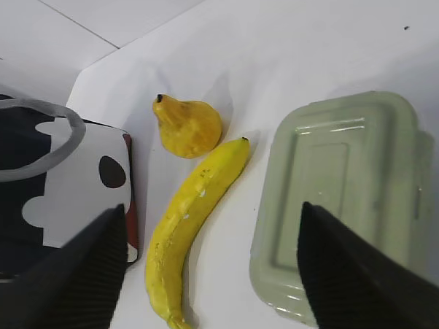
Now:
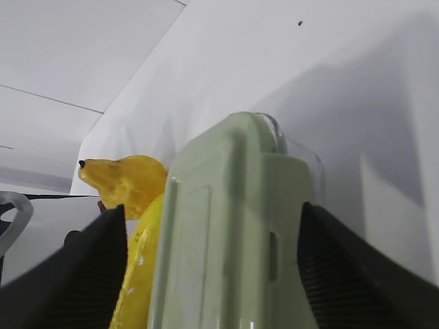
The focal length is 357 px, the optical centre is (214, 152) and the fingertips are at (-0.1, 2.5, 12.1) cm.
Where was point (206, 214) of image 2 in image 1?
[343, 165]
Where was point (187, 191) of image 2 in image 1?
[312, 143]
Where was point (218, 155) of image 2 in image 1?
[362, 122]
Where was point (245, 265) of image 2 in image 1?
[395, 206]
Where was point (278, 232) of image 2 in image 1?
[421, 187]
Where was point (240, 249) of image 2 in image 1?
[390, 194]
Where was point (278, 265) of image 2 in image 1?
[420, 209]
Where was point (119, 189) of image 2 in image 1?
[185, 128]
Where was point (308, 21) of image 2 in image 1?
[414, 28]
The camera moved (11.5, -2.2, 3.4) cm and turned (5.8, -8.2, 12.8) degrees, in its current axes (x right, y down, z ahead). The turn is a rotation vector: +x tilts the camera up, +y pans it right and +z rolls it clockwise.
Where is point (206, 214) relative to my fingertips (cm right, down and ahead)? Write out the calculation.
Same point in image 1: (343, 165)
Lens distortion: small
Corrected for the turn = (343, 165) rotated by (-5.8, 8.2, -12.8) degrees = (409, 166)
Shift in x = 409 − 206 = 203 px
Pixels from centre = 409 − 214 = 195 px
Depth = (focal length × move right − pixels from centre × move ahead) ÷ shift = (357 × 11.5 − 195 × 3.4) ÷ 203 = (4105.5 − 663) ÷ 203 = 3442.5 ÷ 203 = 17.0 cm
Right of the camera = (x − centre x) × depth ÷ focal length = (206 − 214) × 17.0 ÷ 357 = -0.4 cm
Down from the camera = (y − centre y) × depth ÷ focal length = (214 − 152) × 17.0 ÷ 357 = 3.0 cm
Offset = (right, down, depth) − fingertips = (-0.4, 3.0, 17.0) − (-0.1, 2.5, 12.1) = (-0.3, 0.5, 4.9) cm
Would closing now pinch that exact spot? no
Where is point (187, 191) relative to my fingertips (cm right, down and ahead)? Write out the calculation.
Same point in image 1: (312, 143)
Lens distortion: small
Corrected for the turn = (312, 143) rotated by (-5.8, 8.2, -12.8) degrees = (368, 151)
Shift in x = 368 − 187 = 181 px
Pixels from centre = 368 − 214 = 154 px
Depth = (focal length × move right − pixels from centre × move ahead) ÷ shift = (357 × 11.5 − 154 × 3.4) ÷ 181 = (4105.5 − 523.6) ÷ 181 = 3581.9 ÷ 181 = 19.8 cm
Right of the camera = (x − centre x) × depth ÷ focal length = (187 − 214) × 19.8 ÷ 357 = -1.5 cm
Down from the camera = (y − centre y) × depth ÷ focal length = (191 − 152) × 19.8 ÷ 357 = 2.2 cm
Offset = (right, down, depth) − fingertips = (-1.5, 2.2, 19.8) − (-0.1, 2.5, 12.1) = (-1.4, -0.3, 7.7) cm
Would closing now pinch that exact spot? no
